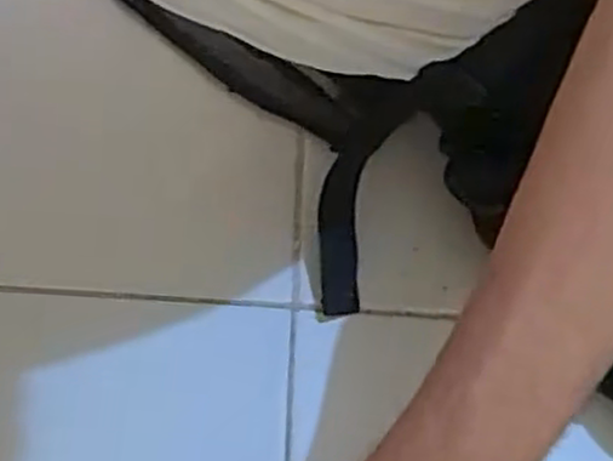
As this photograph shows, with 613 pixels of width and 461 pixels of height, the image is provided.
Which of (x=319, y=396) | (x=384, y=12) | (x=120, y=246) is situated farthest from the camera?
(x=120, y=246)

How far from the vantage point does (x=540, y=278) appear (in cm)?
27.8

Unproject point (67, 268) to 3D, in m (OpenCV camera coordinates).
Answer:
(-0.186, 0.029, 0.625)

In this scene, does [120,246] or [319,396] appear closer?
[319,396]

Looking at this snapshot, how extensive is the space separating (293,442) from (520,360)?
0.616ft

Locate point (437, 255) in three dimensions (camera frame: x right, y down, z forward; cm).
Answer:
(7.3, 1.5, 48.1)

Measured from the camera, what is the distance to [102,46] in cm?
64.1

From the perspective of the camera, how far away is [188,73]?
67.6cm

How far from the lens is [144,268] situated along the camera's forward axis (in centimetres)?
65.8

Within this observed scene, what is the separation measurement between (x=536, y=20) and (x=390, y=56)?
60 mm

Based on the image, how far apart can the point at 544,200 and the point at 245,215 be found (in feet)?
1.398

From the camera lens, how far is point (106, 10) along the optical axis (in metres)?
0.639

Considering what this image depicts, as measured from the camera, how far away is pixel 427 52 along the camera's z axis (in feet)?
1.246

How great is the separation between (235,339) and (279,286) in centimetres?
4.3

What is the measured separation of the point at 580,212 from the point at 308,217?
0.234 metres

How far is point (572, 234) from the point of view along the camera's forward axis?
0.273 m

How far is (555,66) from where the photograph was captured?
1.169ft

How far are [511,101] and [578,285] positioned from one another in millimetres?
123

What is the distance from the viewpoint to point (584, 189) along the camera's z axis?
0.893 feet

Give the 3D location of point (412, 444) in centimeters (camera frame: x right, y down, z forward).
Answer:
(3.7, 7.7, 29.7)

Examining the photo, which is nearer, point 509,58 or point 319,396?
point 509,58

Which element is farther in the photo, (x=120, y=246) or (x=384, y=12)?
(x=120, y=246)

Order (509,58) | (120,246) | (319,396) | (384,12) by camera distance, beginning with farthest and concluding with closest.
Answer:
(120,246)
(319,396)
(509,58)
(384,12)
